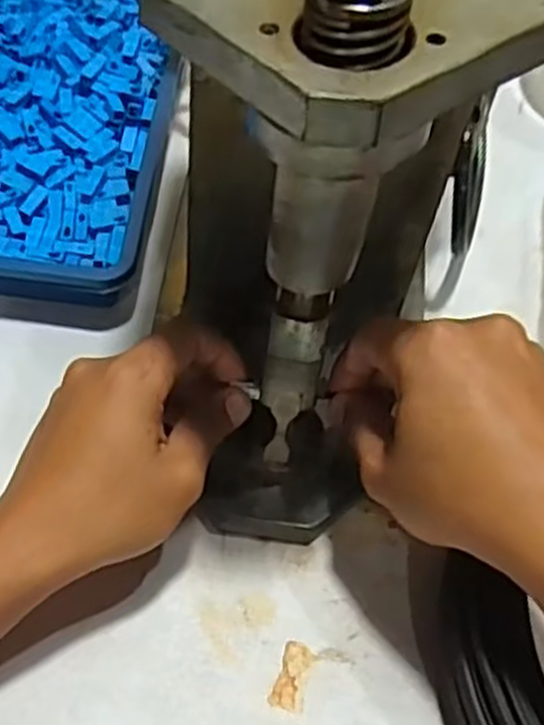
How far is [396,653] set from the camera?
36.0 cm

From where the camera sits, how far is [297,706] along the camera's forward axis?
336 millimetres

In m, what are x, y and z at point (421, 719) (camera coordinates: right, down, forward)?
(0.069, 0.161, 0.339)

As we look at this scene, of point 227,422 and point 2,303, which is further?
point 2,303

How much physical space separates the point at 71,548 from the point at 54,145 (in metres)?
0.33

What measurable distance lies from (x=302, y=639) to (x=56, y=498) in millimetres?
140

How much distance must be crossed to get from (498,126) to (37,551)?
0.46 m

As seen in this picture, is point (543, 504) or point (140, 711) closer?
point (543, 504)

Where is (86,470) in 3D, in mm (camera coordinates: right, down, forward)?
(-76, 44, 311)

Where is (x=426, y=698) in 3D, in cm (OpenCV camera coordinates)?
(7.2, 15.4, 34.6)

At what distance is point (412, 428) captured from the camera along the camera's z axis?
1.030ft

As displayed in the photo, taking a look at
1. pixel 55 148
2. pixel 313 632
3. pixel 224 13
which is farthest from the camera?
pixel 55 148

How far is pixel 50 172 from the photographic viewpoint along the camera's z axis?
1.716 feet

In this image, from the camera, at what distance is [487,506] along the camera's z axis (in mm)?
292

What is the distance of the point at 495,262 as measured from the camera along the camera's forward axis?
1.763 ft

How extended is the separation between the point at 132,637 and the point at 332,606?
0.10 metres

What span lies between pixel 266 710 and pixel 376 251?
238 mm

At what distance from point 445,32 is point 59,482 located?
19.8 centimetres

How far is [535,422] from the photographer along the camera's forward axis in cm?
30.2

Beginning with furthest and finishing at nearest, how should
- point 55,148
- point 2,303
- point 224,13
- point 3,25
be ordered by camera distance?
1. point 3,25
2. point 55,148
3. point 2,303
4. point 224,13

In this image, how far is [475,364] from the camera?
1.033ft

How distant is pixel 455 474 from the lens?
0.30 m

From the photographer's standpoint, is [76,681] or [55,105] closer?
[76,681]
